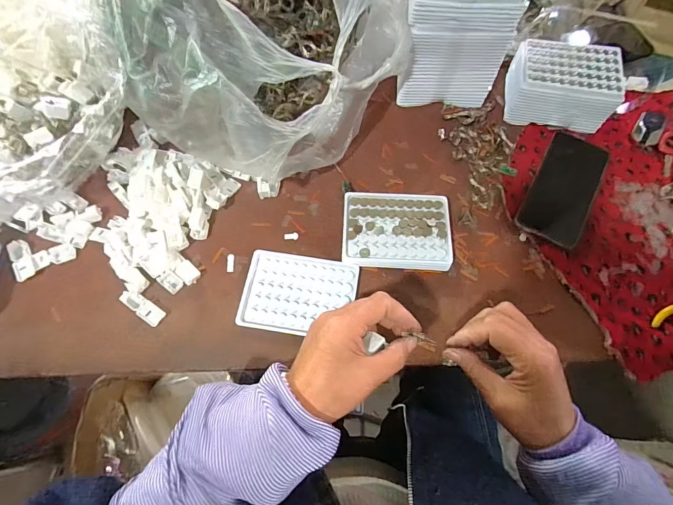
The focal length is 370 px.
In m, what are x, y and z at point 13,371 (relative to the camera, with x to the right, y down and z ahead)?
(-0.354, 0.130, 0.402)

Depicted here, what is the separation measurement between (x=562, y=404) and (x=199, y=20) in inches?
21.03

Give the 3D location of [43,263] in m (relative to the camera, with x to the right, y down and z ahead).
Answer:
(-0.360, 0.013, 0.451)

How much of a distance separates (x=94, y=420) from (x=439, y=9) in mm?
969

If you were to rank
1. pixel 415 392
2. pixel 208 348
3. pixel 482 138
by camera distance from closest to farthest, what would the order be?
pixel 208 348, pixel 482 138, pixel 415 392

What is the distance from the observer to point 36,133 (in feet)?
1.442

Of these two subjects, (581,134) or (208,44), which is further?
(581,134)

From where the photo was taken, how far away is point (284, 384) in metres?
0.298

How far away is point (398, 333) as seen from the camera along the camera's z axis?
13.64 inches

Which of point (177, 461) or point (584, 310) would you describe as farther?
point (584, 310)

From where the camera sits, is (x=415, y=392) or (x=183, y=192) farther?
(x=415, y=392)

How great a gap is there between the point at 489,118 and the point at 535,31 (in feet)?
0.721

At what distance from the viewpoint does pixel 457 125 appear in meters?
0.534

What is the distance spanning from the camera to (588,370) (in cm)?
77.4

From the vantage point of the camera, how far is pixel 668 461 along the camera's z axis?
1.059 metres

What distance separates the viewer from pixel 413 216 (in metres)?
0.461

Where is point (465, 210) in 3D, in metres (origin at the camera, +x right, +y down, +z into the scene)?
(0.170, -0.056, 0.482)

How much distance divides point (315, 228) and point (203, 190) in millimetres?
157

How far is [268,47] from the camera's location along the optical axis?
0.392 m

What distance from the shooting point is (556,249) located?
0.456 m

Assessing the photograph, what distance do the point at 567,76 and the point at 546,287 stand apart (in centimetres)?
28.5

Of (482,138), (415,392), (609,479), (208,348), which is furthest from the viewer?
(415,392)

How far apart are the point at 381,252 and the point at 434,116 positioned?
9.73 inches
